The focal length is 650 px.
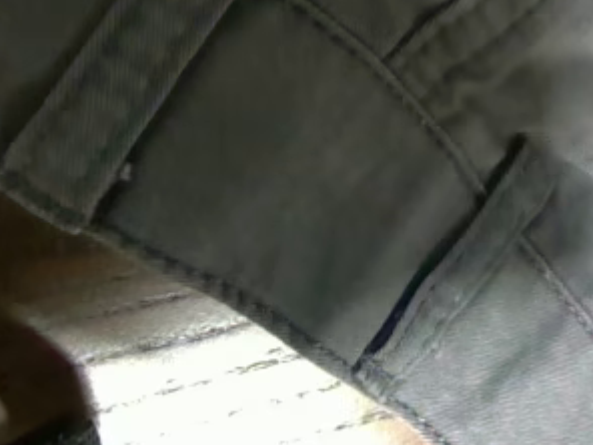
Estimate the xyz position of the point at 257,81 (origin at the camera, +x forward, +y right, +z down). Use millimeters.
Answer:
(98, -5, -21)

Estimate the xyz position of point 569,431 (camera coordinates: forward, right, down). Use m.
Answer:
(0.142, 0.063, 0.049)

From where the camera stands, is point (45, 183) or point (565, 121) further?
point (565, 121)

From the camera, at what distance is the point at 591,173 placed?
0.125 m

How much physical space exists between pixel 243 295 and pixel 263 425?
27 millimetres

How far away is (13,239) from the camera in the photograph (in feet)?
0.321

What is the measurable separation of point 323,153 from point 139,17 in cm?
3.3

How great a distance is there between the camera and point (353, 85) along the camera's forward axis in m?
0.103

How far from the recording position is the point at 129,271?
10.3 cm

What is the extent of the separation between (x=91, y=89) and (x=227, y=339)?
0.045 metres

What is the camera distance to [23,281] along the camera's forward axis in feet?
0.327

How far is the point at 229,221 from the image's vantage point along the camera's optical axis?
10.1cm

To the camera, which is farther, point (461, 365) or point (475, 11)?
point (461, 365)

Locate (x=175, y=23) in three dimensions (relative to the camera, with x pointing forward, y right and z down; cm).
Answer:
(9.2, -1.6, -2.7)

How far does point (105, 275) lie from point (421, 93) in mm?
57

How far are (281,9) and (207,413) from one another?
6.7 cm

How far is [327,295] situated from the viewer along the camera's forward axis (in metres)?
0.110

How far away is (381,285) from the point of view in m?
0.114

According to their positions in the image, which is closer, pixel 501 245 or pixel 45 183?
pixel 45 183

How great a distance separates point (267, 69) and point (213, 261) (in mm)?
30

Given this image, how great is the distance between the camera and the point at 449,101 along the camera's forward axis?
0.362ft
